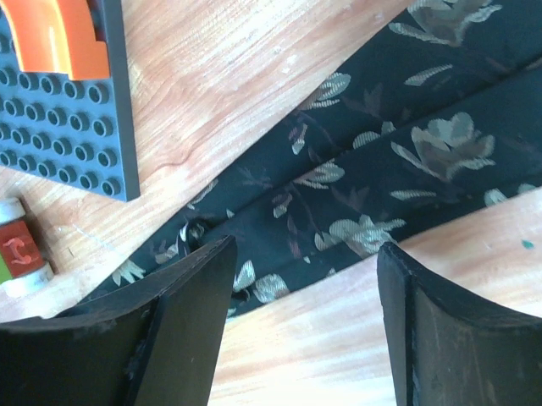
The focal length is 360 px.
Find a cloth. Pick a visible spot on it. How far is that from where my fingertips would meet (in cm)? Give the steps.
Where the fingertips would meet: at (304, 244), depth ≈ 14.9 cm
Cloth: at (498, 92), depth ≈ 11.5 cm
Forward = object depth - fingertip depth = 11.5 - 14.9 = -3.4 cm
Right of the fingertips ≈ 6.3 cm
Down from the fingertips ≈ -5.3 cm
Distance = √(forward² + right² + down²) = √((-3.4)² + 6.3² + (-5.3)²) = 8.9 cm
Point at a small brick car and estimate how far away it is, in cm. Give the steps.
Position in the image: (4, 262)
Opposite edges: (8, 199), (8, 293)
Span in the image = 293 - 199 = 94 px
Actual span ≈ 6.3 cm
Depth = focal length · actual span / span in the image = 360 · 6.3 / 94 = 24.1 cm
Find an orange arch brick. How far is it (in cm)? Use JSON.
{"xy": [59, 48], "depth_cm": 15.3}
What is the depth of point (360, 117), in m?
0.137
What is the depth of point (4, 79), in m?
0.193
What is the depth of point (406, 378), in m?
0.099
